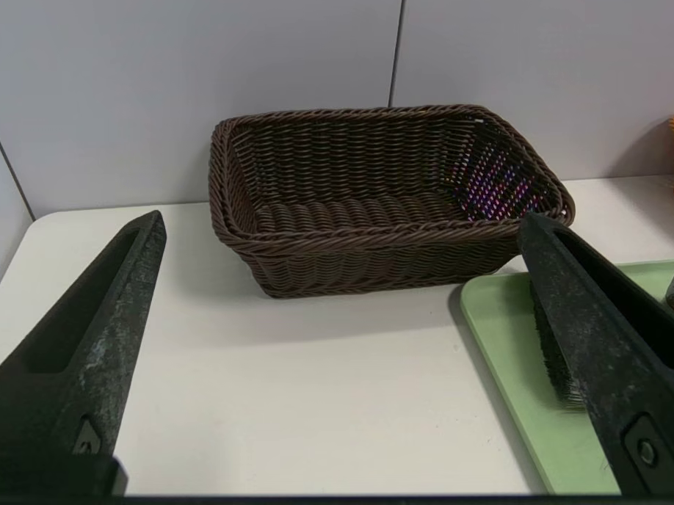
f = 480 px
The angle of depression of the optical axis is 42 deg.
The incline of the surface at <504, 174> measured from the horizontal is 77 deg.
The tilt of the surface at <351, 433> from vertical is 90 deg.
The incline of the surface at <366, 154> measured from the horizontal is 84 deg.
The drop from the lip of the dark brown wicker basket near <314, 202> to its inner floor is 94 millimetres.
